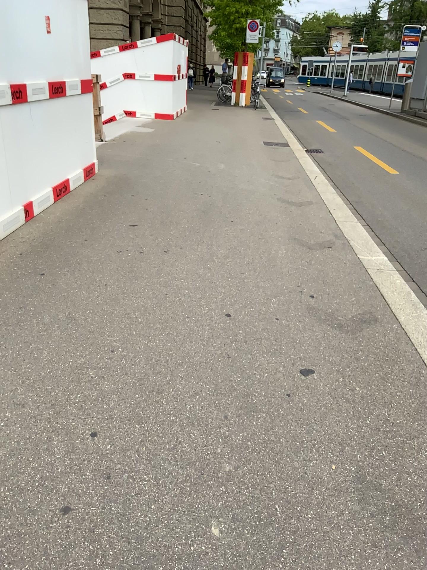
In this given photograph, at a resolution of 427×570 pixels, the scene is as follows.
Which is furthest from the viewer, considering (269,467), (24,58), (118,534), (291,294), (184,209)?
(184,209)

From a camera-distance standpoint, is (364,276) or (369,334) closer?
(369,334)

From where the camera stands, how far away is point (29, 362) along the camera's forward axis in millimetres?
2273

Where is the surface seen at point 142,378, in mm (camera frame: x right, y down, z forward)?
(-341, 450, 2236)

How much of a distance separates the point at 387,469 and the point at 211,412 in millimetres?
738

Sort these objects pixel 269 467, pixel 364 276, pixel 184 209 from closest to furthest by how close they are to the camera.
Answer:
pixel 269 467 < pixel 364 276 < pixel 184 209

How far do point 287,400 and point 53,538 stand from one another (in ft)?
3.68

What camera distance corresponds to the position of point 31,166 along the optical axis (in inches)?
165

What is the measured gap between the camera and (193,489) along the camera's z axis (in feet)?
5.48

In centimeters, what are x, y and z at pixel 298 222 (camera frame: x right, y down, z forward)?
(82, -59, 463)

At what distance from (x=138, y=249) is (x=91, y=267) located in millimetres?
487

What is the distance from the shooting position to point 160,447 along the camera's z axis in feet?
6.04

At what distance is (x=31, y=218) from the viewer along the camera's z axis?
417 cm

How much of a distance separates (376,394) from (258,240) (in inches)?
81.8

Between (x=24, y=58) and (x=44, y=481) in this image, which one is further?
(x=24, y=58)

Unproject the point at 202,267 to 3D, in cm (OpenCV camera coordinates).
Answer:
(-9, -12, 351)

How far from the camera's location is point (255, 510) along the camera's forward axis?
161 cm

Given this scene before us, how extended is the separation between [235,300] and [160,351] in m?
0.78

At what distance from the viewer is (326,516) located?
161cm

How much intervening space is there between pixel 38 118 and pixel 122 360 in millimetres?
2881

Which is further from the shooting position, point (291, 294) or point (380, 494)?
point (291, 294)

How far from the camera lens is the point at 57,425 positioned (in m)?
1.91

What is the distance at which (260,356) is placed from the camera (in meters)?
2.49
